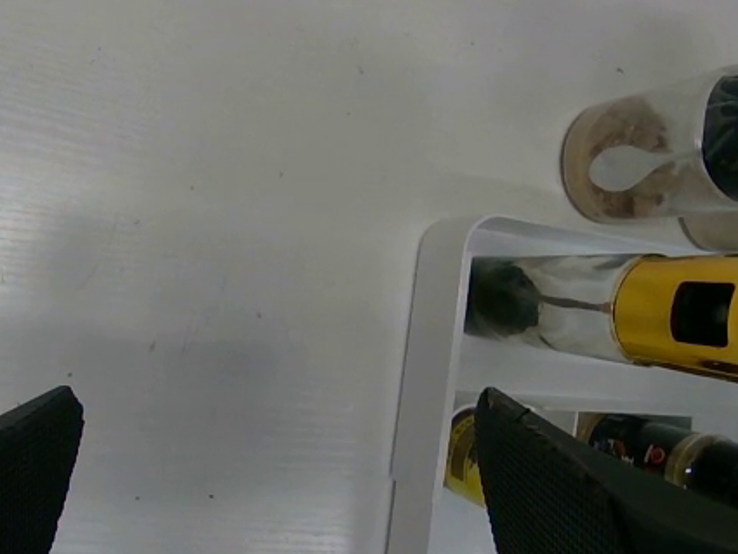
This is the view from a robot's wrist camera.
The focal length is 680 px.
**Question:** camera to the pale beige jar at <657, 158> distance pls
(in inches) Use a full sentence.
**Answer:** The estimated depth of the pale beige jar at <657, 158> from the camera is 13.1 in.

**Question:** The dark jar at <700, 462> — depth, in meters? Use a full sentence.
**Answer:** The distance from the camera to the dark jar at <700, 462> is 0.314 m.

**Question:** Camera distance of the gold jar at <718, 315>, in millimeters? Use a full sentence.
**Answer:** The gold jar at <718, 315> appears at a camera distance of 214 mm.

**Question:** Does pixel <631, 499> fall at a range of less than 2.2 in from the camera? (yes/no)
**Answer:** No

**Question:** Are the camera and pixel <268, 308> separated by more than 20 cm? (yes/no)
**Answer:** Yes

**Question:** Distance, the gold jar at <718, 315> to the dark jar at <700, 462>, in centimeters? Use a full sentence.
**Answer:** The actual distance between the gold jar at <718, 315> and the dark jar at <700, 462> is close to 13.0 cm.

